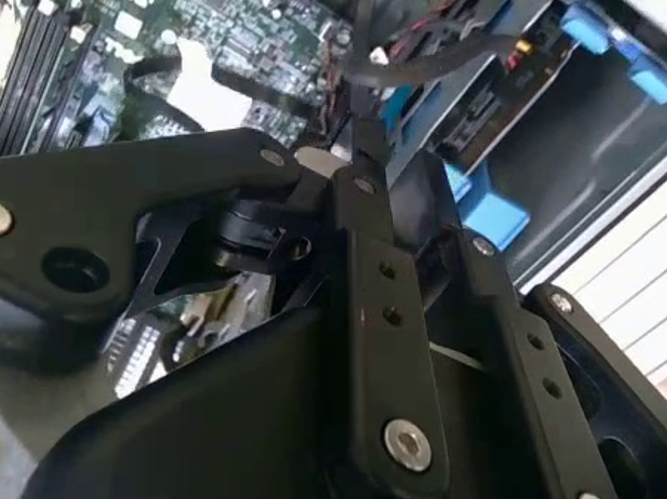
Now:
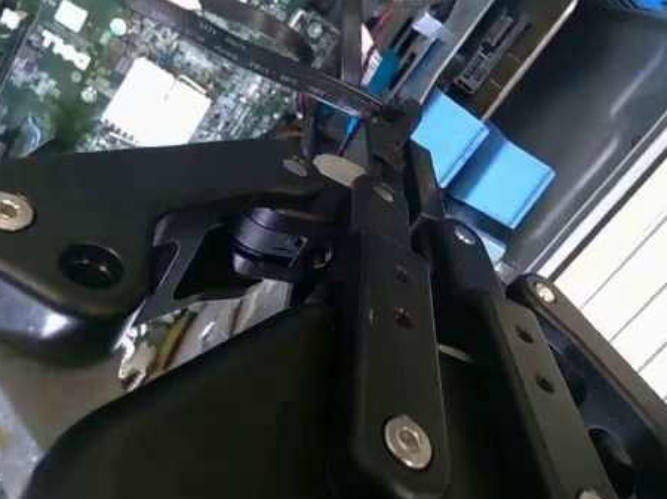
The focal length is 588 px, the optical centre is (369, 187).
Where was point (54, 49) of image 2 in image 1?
[115, 53]
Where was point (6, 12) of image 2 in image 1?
[74, 29]
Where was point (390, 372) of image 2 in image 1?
on the gripper
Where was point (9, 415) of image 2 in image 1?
on the gripper
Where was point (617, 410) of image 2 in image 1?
on the gripper
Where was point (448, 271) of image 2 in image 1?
on the gripper
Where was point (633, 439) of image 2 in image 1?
on the gripper
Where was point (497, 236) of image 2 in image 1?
hidden
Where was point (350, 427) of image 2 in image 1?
on the gripper
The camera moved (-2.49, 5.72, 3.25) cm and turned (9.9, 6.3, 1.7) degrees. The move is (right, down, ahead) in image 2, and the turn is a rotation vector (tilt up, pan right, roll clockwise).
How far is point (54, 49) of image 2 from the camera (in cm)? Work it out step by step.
Match in image 1: (115, 53)
Lens distortion: small
Without the rotation = (115, 53) rotated by (-9.9, -6.3, -1.7) degrees = (39, 161)
Shift in y = 161 - 49 = 112 px
Pixels from centre = 161 - 187 = -26 px
Depth = (focal length · move down - pixels from centre · move ahead) / shift = (588 · 5.72 - (-26) · 3.25) / 112 = (3363.36 - (-84.5)) / 112 = 3447.86 / 112 = 30.8 cm
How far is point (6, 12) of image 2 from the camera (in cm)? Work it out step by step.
Match in image 1: (74, 29)
Lens distortion: small
Without the rotation = (74, 29) rotated by (-9.9, -6.3, -1.7) degrees = (-5, 138)
Shift in y = 138 - 12 = 126 px
Pixels from centre = 138 - 187 = -49 px
Depth = (focal length · move down - pixels from centre · move ahead) / shift = (588 · 5.72 - (-49) · 3.25) / 126 = (3363.36 - (-159.25)) / 126 = 3522.61 / 126 = 28.0 cm
